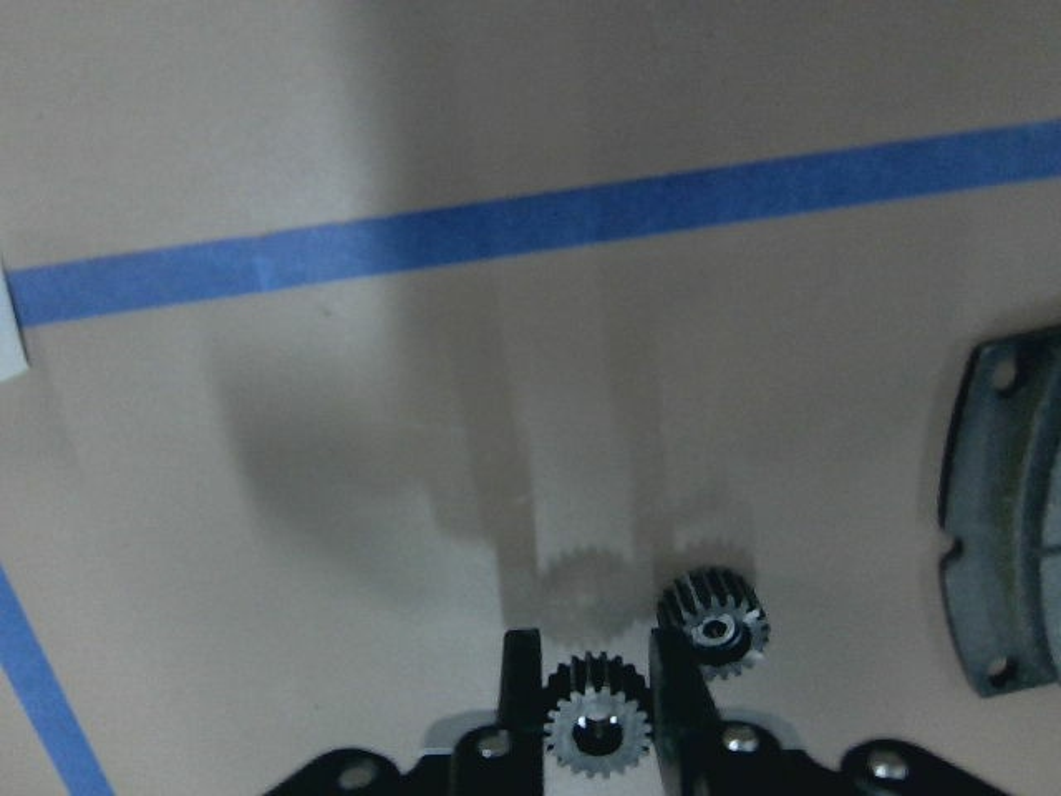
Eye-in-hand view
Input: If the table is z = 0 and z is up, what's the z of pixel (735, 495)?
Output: 0 millimetres
